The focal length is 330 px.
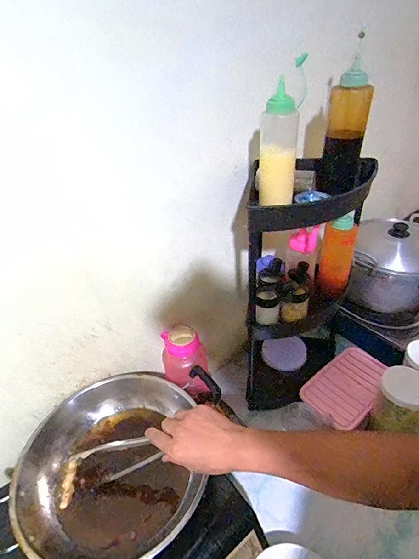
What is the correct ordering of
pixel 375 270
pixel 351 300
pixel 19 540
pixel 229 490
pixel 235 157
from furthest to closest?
pixel 351 300, pixel 375 270, pixel 235 157, pixel 229 490, pixel 19 540

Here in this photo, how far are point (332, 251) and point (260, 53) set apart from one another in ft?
1.357

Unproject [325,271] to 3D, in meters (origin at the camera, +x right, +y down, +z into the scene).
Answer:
(0.278, -0.019, 0.803)

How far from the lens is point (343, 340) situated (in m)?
0.951

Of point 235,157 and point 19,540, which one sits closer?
point 19,540

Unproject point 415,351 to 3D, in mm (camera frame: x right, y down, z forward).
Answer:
(435, 152, 705)

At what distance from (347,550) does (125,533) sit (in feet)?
1.373

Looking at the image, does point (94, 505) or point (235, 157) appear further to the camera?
point (235, 157)

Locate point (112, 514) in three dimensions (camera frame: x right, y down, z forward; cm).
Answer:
(-16.0, 38.6, 55.0)

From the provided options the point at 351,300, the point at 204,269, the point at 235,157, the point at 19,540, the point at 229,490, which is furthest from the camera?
the point at 351,300

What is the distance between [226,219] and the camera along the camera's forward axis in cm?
72.5

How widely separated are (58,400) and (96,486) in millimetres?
175

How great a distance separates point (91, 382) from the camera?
68.9 centimetres

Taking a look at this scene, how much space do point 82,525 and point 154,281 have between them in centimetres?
43.1

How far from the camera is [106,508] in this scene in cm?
55.8

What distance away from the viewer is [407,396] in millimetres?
642

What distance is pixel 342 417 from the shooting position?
75.9cm

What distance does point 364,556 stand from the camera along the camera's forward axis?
618 mm

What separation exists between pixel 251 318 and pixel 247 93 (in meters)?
0.436

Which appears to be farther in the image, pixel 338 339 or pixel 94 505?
pixel 338 339

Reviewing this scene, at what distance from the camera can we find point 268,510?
2.202 feet

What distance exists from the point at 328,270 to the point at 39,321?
2.040 ft

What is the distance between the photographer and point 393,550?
24.26 inches
